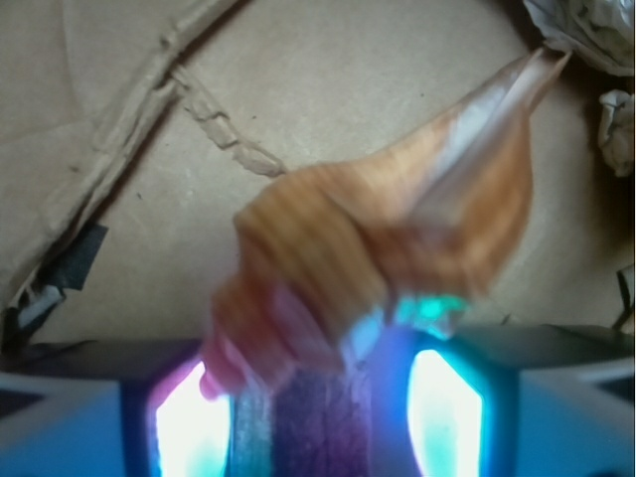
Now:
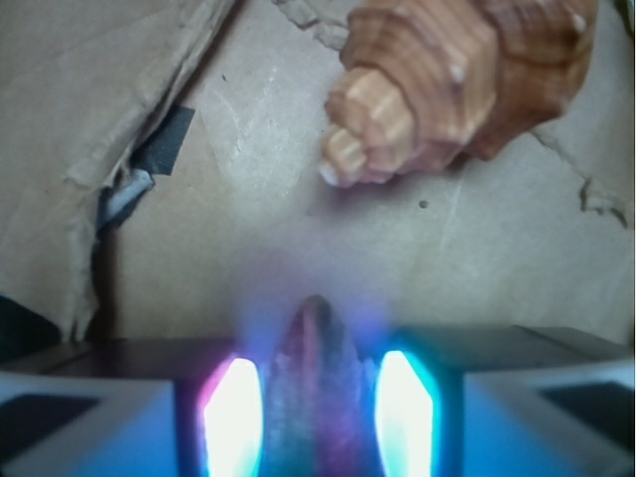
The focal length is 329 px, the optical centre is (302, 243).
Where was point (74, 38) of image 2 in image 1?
out of view
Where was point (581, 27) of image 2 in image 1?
moved
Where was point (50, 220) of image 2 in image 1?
out of view
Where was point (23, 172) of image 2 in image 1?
out of view
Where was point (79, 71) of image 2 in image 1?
out of view
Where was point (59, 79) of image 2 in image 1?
out of view
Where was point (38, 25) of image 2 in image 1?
out of view
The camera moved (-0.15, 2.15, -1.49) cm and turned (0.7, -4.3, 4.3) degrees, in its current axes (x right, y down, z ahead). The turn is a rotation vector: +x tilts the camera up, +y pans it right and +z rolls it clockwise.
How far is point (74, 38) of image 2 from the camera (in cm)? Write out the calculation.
In image 1: out of view, so can't triangulate
Depth by eye ≈ 6.2 cm
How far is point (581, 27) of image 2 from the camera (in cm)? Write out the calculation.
In image 1: it moved, so can't triangulate
Depth by eye ≈ 3.2 cm
